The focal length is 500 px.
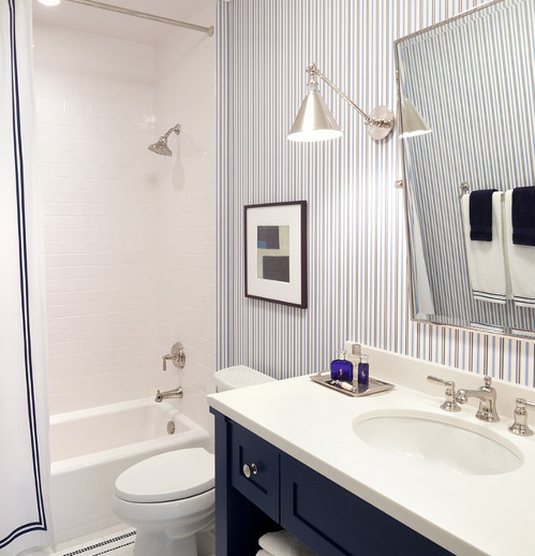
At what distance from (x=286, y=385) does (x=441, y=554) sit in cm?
79

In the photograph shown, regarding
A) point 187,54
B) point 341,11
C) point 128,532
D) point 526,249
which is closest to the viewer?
point 526,249

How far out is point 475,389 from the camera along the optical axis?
1.36 meters

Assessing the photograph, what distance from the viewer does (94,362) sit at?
2980mm

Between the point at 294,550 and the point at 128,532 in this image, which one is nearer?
the point at 294,550

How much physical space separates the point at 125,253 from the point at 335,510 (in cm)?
233

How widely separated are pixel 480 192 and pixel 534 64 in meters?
0.31

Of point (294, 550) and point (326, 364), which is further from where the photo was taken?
point (326, 364)

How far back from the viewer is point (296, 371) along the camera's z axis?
200cm

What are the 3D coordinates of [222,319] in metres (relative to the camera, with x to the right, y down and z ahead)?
(-0.22, 0.20, 2.46)

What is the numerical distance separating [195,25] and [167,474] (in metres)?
2.10

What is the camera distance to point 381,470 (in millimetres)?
1028

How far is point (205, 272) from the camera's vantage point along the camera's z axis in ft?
8.58

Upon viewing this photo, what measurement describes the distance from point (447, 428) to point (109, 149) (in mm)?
2469

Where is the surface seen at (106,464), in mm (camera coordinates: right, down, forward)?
(-751, 868, 2302)

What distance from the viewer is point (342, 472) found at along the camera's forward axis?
102 centimetres

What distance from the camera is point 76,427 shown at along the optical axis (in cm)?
282

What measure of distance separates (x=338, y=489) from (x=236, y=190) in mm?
1555

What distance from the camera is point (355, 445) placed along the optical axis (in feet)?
3.77

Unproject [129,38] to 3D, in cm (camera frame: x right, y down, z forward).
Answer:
(-82, -142, 295)

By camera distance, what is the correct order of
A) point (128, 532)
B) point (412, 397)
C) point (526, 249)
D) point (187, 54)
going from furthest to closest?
point (187, 54)
point (128, 532)
point (412, 397)
point (526, 249)

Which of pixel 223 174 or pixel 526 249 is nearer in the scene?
pixel 526 249

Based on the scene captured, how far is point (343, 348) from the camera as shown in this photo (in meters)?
1.78
